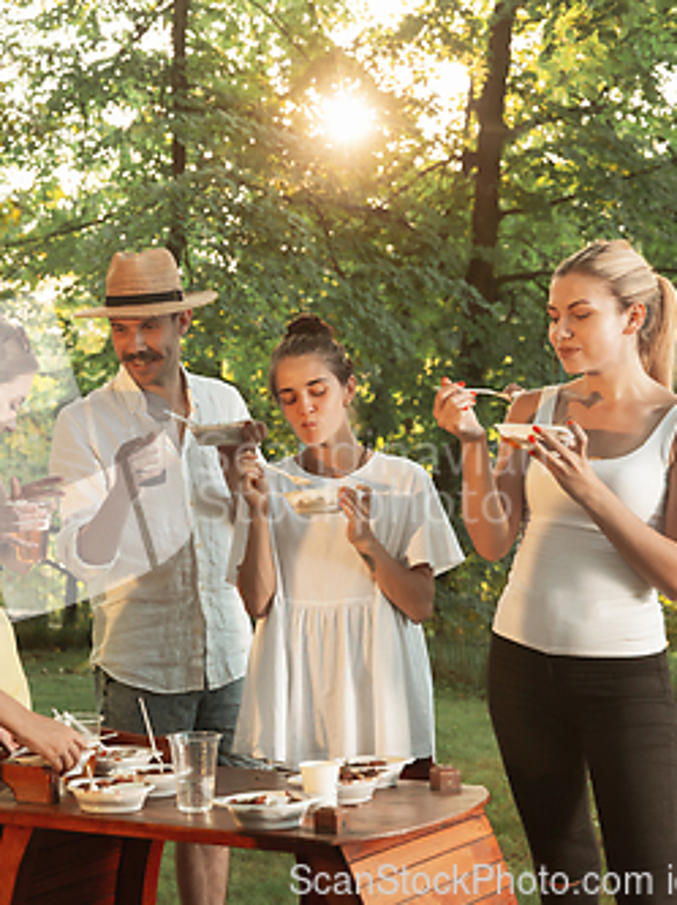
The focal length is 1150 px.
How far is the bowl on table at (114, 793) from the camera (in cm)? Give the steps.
Opposite edges: (67, 786), (151, 790)
True span ≈ 17.0 cm
Span in pixels = √((151 - 67)² + (790 - 786)²) = 84 px
Depth = focal length · true span / span in pixels = 1150 · 17.0 / 84 = 232.7 cm
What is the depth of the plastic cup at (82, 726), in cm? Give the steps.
Opposite edges: (58, 715), (101, 715)
True span ≈ 9.7 cm
Span in pixels = 101 - 58 = 43 px
Depth = focal length · true span / span in pixels = 1150 · 9.7 / 43 = 259.4 cm
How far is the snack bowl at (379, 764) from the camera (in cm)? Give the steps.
Opposite edges: (344, 761), (408, 765)
True span ≈ 14.2 cm
Span in pixels = √((408 - 344)² + (765 - 761)²) = 64 px
Depth = focal length · true span / span in pixels = 1150 · 14.2 / 64 = 255.2 cm
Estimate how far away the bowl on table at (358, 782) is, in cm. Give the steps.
Opposite edges: (337, 784), (377, 784)
True span ≈ 8.5 cm
Span in pixels = 377 - 337 = 40 px
Depth = focal length · true span / span in pixels = 1150 · 8.5 / 40 = 244.4 cm
